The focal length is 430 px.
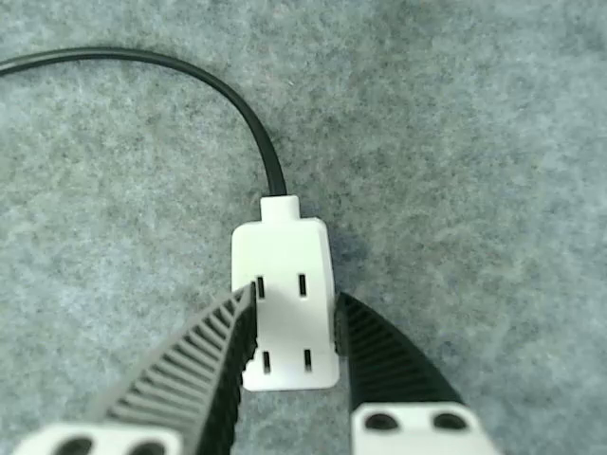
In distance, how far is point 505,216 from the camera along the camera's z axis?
0.145 metres

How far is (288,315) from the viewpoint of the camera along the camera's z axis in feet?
0.397

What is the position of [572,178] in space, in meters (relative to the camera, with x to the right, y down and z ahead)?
(0.092, -0.017, 0.146)

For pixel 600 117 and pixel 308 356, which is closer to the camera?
pixel 308 356

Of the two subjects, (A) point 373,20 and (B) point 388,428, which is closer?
(B) point 388,428

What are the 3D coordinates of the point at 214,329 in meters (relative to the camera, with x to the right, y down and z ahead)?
(-0.021, 0.025, 0.105)

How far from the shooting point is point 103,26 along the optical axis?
131mm

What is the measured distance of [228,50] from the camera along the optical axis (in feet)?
0.439

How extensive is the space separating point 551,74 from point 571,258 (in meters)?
0.063

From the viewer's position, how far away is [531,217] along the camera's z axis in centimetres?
14.6

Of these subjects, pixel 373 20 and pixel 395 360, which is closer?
pixel 395 360

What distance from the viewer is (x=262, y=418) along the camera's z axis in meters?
0.144

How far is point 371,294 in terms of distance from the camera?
143 millimetres

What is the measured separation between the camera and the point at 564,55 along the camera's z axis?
5.65 inches

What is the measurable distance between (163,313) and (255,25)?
0.096 metres

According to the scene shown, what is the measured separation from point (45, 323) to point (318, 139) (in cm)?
10.4
